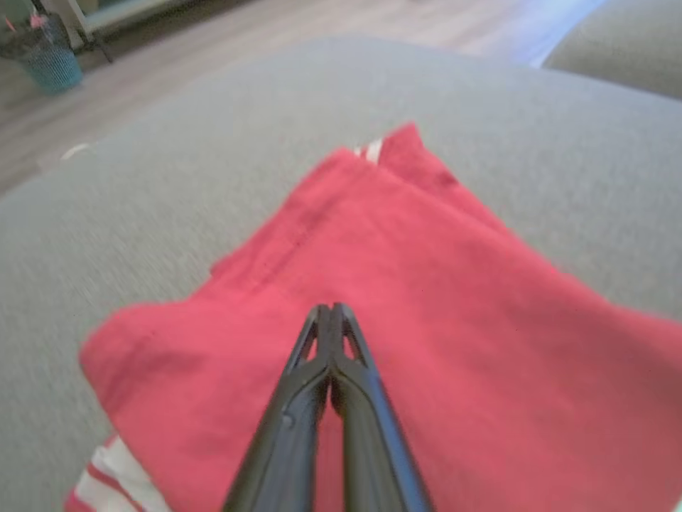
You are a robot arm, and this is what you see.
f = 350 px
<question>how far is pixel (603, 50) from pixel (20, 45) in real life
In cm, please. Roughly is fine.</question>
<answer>Somewhere around 184 centimeters.</answer>
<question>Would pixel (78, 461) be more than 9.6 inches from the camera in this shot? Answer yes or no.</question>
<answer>No.</answer>
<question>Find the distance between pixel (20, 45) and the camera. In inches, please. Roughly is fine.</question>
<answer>Close to 51 inches.</answer>
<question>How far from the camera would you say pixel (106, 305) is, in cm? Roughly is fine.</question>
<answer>Maybe 18 centimeters.</answer>
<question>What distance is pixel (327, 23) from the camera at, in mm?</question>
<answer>About 1543 millimeters.</answer>
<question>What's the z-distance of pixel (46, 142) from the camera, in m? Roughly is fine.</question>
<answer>I'd say 1.19 meters.</answer>
